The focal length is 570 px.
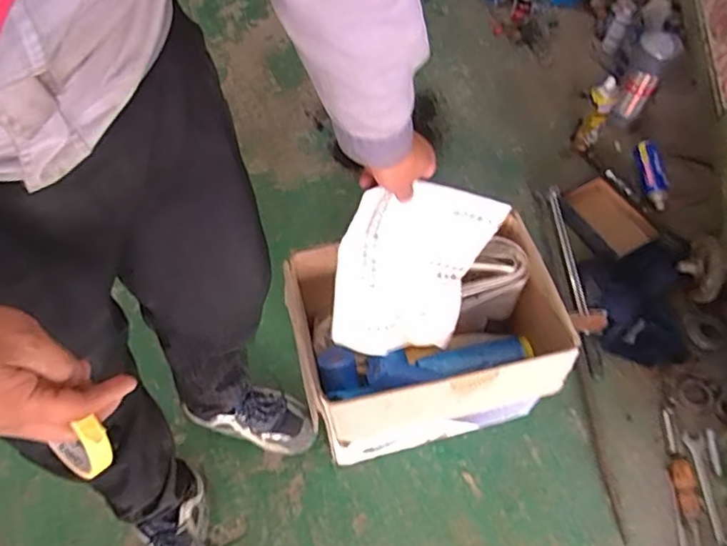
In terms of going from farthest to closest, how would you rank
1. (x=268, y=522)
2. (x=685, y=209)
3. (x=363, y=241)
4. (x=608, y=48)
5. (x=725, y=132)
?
(x=608, y=48) > (x=685, y=209) > (x=725, y=132) > (x=268, y=522) > (x=363, y=241)

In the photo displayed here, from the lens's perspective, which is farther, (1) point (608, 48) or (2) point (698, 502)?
(1) point (608, 48)

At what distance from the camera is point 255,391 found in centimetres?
108.9

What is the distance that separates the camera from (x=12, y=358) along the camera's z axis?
374mm

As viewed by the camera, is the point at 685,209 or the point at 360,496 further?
the point at 685,209

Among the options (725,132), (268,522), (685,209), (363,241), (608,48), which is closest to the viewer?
(363,241)

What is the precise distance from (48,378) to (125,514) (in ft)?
1.846

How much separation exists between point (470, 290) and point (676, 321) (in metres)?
0.636

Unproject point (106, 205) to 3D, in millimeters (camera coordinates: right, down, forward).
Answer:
(-233, -61, 515)

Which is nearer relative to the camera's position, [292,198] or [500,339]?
[500,339]

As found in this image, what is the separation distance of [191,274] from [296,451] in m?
0.524

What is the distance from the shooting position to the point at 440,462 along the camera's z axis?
109.0 cm

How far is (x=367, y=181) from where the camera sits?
70.1 cm

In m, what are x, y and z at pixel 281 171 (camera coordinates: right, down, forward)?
(-0.222, -0.274, 1.531)

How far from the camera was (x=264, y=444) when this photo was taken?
106.3 cm

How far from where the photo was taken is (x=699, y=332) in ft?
3.999

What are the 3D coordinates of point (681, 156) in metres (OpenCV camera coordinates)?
(0.860, -0.316, 1.537)

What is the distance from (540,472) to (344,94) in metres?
0.866

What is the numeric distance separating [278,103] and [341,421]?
107.0 cm

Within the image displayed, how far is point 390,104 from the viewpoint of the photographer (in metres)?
0.532

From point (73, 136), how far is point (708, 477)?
1.182m

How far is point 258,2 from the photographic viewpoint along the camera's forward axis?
1.953m

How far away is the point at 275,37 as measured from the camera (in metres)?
1.731
